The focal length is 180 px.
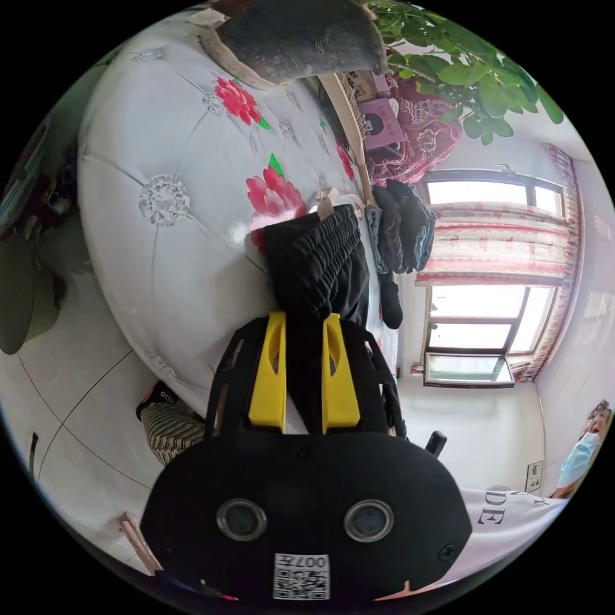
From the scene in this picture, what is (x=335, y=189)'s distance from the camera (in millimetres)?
395

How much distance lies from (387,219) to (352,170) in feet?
0.829

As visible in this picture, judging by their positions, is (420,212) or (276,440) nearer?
(276,440)

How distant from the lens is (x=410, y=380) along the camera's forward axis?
3.052 metres

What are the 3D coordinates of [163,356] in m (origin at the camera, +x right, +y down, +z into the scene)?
(-0.129, 0.039, 0.124)

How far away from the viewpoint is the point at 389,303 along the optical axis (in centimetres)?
102.0

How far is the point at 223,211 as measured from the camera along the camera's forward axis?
0.143m

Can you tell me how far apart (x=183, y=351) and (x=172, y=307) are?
0.129ft

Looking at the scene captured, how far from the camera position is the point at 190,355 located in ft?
0.445

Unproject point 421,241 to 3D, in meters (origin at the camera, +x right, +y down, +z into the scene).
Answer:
(0.547, -0.341, 0.741)

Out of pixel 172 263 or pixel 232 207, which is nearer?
pixel 172 263

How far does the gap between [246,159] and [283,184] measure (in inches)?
3.00

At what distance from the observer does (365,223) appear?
2.294ft

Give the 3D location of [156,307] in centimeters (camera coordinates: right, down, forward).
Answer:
(-11.9, -0.4, 11.0)

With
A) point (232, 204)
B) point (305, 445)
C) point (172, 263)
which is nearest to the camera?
point (305, 445)

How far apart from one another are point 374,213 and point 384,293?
48.2cm

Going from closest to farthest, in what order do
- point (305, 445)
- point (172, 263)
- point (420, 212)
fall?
point (305, 445) < point (172, 263) < point (420, 212)

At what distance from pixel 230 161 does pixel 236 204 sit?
5.4 centimetres

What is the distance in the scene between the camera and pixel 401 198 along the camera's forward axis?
0.678m

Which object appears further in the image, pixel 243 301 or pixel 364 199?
pixel 364 199

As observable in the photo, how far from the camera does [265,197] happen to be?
194 millimetres

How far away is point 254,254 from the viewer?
18.1cm

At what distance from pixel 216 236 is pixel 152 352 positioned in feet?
0.392
